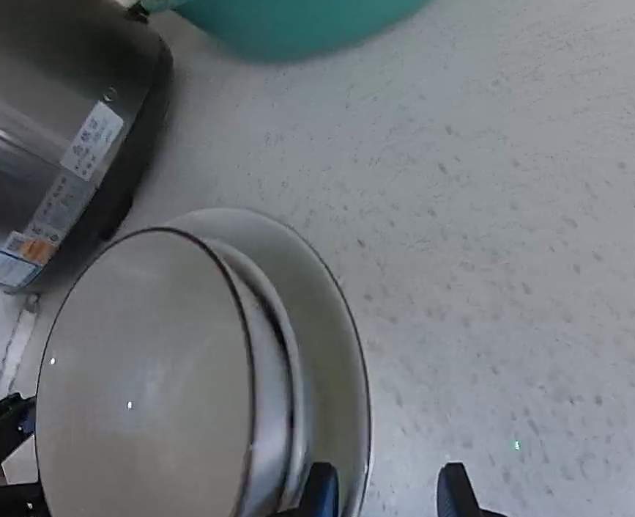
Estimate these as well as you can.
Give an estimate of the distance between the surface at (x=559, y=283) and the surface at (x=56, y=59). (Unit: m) 0.293
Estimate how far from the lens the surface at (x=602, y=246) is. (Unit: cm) 14.8
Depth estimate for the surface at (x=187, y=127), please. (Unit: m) 0.304
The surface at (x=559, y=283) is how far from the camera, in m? 0.152
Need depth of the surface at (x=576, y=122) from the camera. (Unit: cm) 17.1
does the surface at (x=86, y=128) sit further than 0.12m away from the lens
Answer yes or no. Yes.
